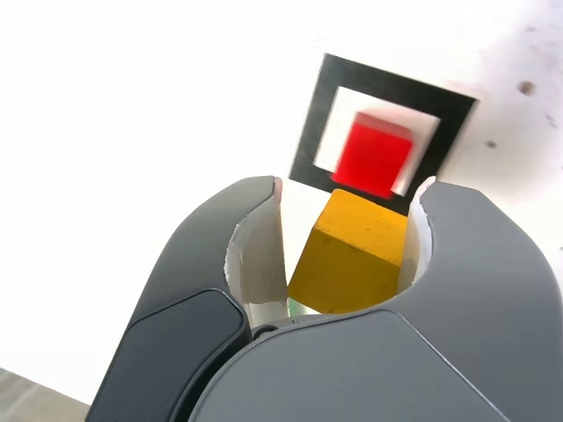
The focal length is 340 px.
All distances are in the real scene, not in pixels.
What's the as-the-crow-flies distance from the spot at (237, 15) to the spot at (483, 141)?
Roughly 19.0 centimeters
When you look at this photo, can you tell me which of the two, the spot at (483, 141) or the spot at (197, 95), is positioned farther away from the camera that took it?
The spot at (197, 95)
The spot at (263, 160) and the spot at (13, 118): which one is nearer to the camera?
The spot at (263, 160)
